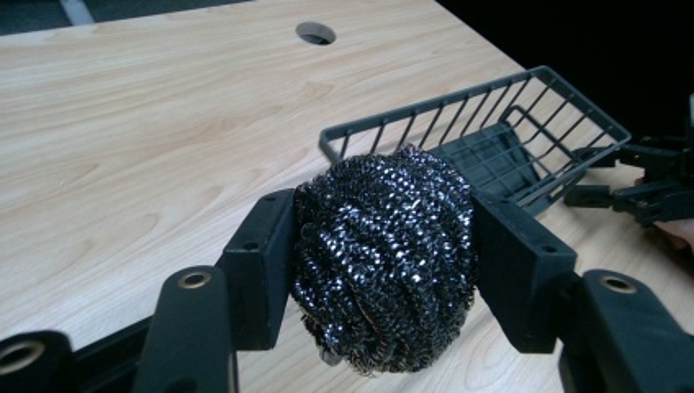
The depth of the basket at [491, 130] is 34.1 cm.
The camera sees the surface at [288, 58] at a depth of 39.5 cm.
Of the surface at [282, 140] and the surface at [282, 41], the shallower in depth is the surface at [282, 140].
The estimated depth of the surface at [488, 189] from the camera is 29.7 cm.
The distance from the camera to the surface at [395, 58] is 44.6 cm.
Measured point to point, the basket at [491, 130] and the surface at [288, 58] are 23.0 cm apart.
